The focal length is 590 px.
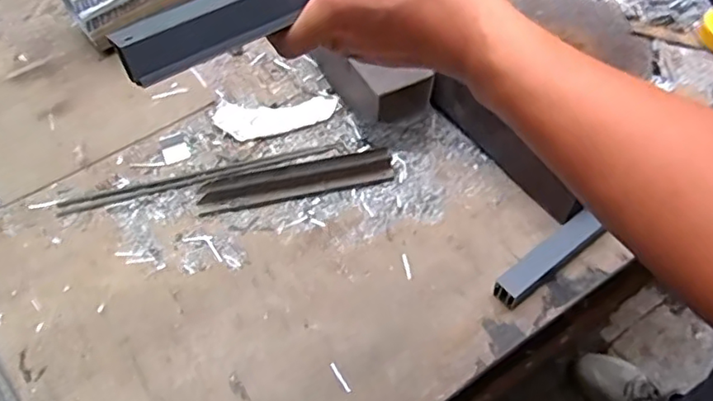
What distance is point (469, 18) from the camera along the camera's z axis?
1.088 feet

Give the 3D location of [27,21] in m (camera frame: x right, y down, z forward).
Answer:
(-0.486, -0.264, 0.873)

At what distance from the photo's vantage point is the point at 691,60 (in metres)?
0.81

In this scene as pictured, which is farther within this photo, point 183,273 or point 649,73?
point 649,73

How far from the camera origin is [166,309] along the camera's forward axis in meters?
0.62

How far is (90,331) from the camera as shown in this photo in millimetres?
609

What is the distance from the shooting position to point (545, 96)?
0.32m

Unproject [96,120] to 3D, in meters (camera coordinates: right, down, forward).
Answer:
(-0.332, -0.103, 0.757)

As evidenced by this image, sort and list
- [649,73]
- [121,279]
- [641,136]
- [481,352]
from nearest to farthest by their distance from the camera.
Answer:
1. [641,136]
2. [481,352]
3. [121,279]
4. [649,73]

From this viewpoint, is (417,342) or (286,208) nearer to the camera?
(417,342)

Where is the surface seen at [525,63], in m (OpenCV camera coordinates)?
(0.092, -0.074, 0.323)

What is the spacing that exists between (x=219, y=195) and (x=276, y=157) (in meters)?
0.09

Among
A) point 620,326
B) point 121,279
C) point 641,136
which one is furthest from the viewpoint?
point 620,326

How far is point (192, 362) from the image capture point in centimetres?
58.7

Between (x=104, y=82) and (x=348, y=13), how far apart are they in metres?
0.56

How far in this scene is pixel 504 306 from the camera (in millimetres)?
602

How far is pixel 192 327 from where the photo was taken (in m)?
0.61

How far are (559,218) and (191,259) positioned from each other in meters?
0.41

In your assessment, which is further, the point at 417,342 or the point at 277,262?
the point at 277,262

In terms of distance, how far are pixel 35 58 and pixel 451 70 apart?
703 millimetres

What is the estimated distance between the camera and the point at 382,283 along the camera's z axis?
2.078ft

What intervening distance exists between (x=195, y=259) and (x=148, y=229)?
0.235ft

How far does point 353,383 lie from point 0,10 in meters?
0.77
